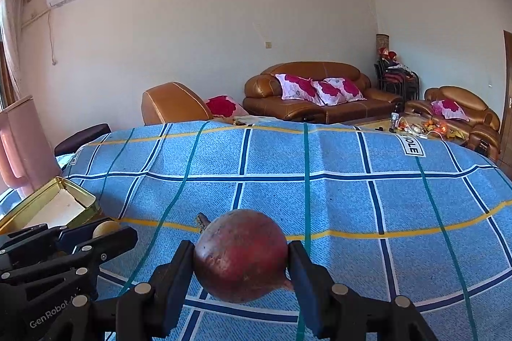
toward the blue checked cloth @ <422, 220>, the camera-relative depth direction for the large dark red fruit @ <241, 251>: farther
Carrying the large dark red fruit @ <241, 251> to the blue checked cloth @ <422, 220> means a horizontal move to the right in the frame.
